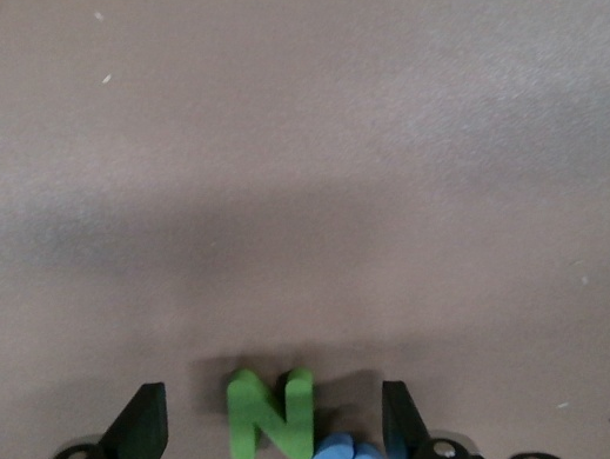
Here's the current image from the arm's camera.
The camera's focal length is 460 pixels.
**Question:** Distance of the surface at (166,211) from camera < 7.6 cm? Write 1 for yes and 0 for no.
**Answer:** 0

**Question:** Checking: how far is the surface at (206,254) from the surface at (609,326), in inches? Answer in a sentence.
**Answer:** The distance separating the surface at (206,254) and the surface at (609,326) is roughly 5.6 in.

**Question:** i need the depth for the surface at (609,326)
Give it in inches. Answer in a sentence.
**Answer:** The surface at (609,326) sits 6.1 in from the camera.

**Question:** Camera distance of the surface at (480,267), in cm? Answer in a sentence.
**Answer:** The surface at (480,267) sits 15.5 cm from the camera.

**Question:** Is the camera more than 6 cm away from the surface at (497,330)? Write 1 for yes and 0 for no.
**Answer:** 1

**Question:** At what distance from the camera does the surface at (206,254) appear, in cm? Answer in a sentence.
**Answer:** The camera sees the surface at (206,254) at a depth of 15.9 cm.

